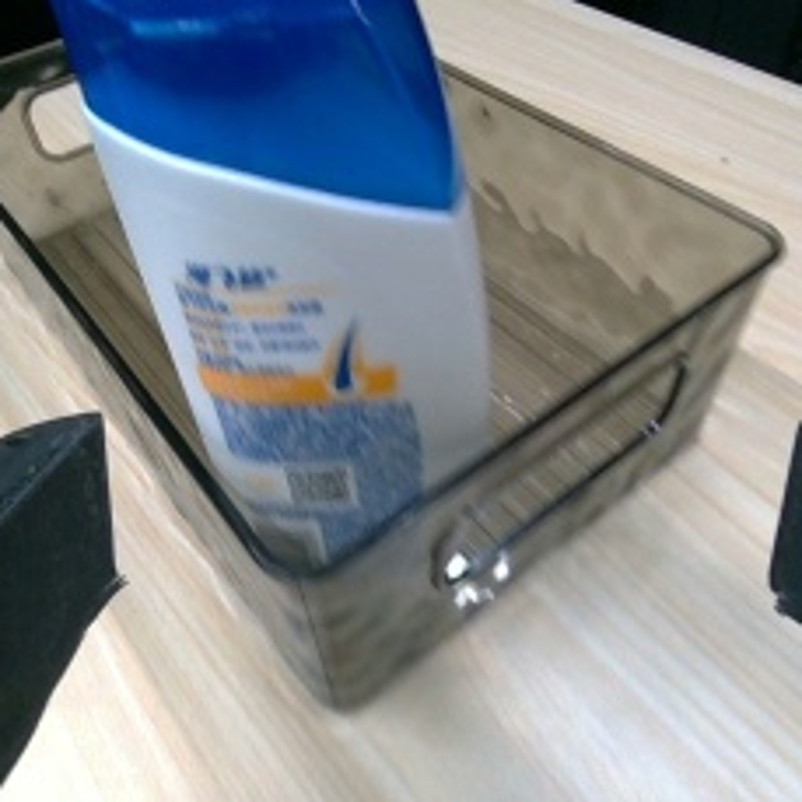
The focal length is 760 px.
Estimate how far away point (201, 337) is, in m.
0.126
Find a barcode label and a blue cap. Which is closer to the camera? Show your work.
Barcode label: at (323, 488), depth ≈ 15.3 cm
Blue cap: at (257, 68), depth ≈ 9.9 cm
Comparison: 9.9 < 15.3
Closer to the camera: blue cap
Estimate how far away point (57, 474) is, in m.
0.078
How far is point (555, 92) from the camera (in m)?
0.398
